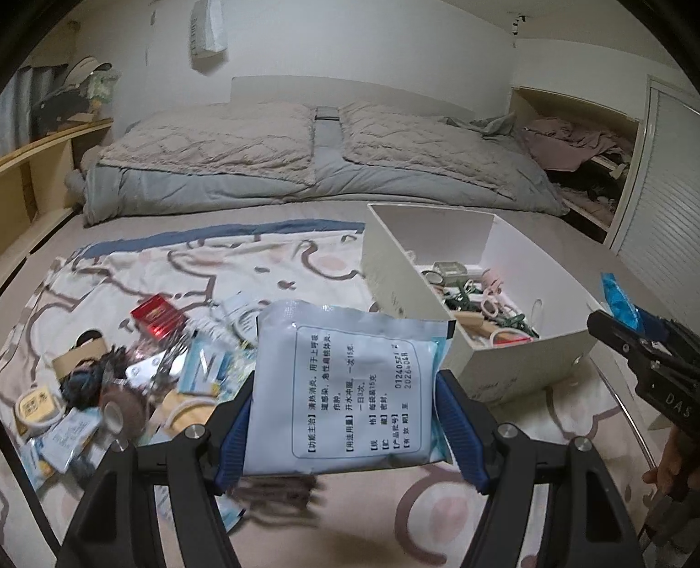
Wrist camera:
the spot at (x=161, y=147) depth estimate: 0.605 meters
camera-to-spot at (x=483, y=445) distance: 0.064 meters
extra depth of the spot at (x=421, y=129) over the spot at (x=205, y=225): 0.298 meters
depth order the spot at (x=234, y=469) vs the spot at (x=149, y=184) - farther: The spot at (x=149, y=184)
